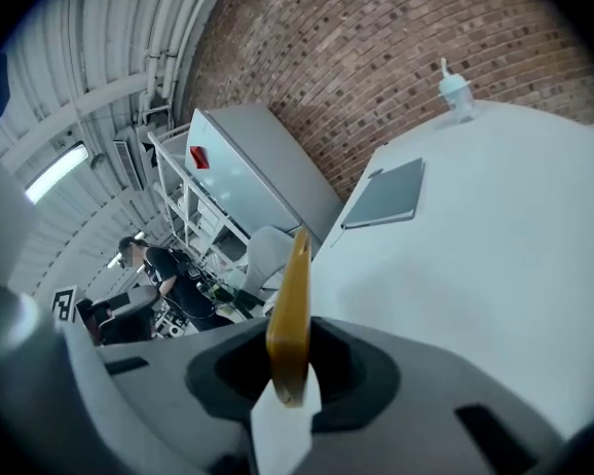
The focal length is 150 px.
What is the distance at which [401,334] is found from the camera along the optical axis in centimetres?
11.3

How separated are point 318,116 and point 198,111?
2.455ft

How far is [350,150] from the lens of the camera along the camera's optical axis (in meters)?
0.974

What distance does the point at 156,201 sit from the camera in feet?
9.731

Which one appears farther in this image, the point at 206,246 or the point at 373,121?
the point at 206,246

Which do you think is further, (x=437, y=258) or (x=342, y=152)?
(x=342, y=152)

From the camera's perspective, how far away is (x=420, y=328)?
0.104 meters

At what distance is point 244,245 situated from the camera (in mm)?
1820

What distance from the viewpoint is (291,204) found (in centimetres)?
83.4

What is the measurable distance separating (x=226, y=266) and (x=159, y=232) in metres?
3.943

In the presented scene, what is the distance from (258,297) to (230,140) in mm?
961

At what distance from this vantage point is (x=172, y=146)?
1006 millimetres

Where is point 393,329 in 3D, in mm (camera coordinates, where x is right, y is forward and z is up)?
(92, 122, -88)

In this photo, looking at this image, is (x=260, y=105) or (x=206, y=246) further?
(x=206, y=246)

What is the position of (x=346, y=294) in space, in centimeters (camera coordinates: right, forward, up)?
(6.7, 19.7, -7.7)

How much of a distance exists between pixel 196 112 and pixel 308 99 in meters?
0.711

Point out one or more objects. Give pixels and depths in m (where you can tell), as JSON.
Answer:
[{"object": "small white bottle", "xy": [458, 97]}, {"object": "calculator", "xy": [296, 302]}, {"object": "desk", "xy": [512, 282]}, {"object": "notebook", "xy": [386, 194], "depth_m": 0.293}, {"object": "brick wall", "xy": [378, 66]}]

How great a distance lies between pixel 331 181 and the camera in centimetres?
121.2
